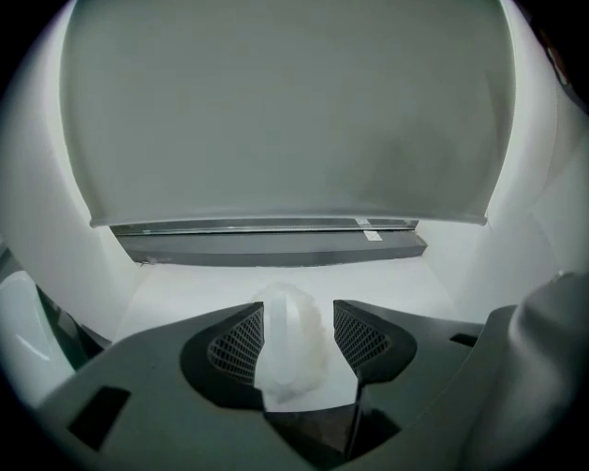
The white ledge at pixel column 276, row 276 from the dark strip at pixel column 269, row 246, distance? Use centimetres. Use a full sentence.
The actual distance between the white ledge at pixel column 276, row 276 and the dark strip at pixel column 269, row 246 is close to 6.9 centimetres.
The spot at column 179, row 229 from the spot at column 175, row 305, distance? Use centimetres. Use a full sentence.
The actual distance between the spot at column 179, row 229 and the spot at column 175, row 305 is close to 22.5 centimetres.
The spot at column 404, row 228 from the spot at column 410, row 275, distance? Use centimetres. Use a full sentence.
The actual distance between the spot at column 404, row 228 and the spot at column 410, row 275 is close to 16.4 centimetres.
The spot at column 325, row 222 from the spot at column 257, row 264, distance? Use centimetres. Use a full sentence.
The actual distance between the spot at column 325, row 222 and the spot at column 257, row 264 is close to 21.6 centimetres.
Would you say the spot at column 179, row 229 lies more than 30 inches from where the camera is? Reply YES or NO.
NO
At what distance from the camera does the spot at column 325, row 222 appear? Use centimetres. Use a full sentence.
In camera coordinates, the spot at column 325, row 222 has a depth of 39.5 centimetres.
